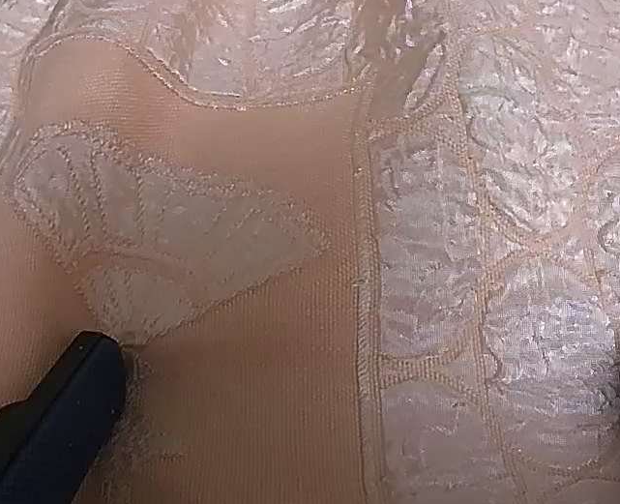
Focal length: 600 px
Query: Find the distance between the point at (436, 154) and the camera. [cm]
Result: roughly 11.3 cm
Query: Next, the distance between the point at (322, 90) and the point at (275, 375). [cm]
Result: roughly 6.6 cm
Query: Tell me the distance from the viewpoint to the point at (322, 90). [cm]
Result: roughly 13.3 cm
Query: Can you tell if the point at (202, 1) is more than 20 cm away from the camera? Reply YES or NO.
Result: NO
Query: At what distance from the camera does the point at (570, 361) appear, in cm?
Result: roughly 10.2 cm
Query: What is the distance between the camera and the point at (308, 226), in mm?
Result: roughly 116 mm
